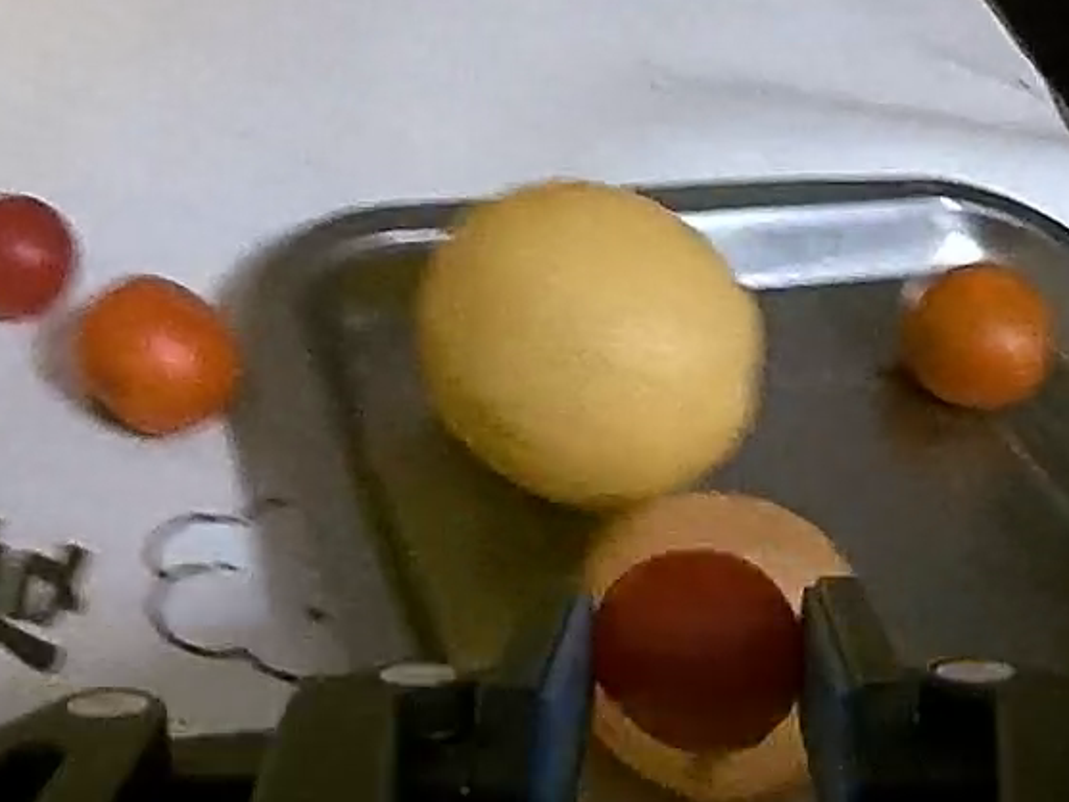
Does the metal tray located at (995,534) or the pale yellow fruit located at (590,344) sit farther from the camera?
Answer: Farther: the metal tray
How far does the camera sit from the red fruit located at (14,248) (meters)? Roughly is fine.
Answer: That's 0.25 m.
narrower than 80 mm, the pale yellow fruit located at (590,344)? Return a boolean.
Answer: true
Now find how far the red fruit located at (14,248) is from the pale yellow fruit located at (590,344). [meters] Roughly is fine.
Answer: Around 0.11 m.
